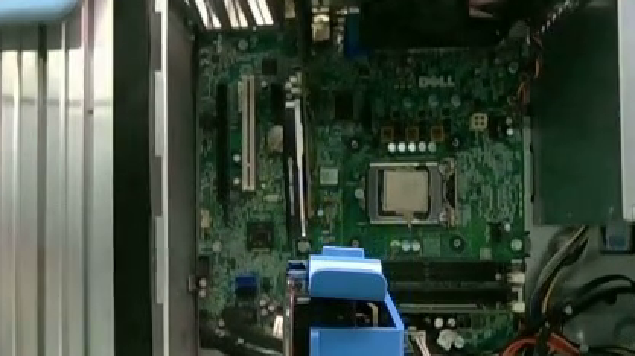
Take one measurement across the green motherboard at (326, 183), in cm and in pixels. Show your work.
True size ~ 24.2 cm
Endpoints: (199, 182), (524, 187)
Size in the image = sqrt((524 - 199)**2 + (187 - 182)**2) = 325 px
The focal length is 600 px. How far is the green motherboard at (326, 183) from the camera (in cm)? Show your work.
Depth = focal length * true size / size in the image = 600 * 24.2 / 325 = 44.7 cm
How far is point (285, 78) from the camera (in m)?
0.46
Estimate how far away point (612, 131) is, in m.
0.31
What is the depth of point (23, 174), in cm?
49.1
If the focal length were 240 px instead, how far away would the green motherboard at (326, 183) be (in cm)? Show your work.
Depth = focal length * true size / size in the image = 240 * 24.2 / 325 = 17.9 cm
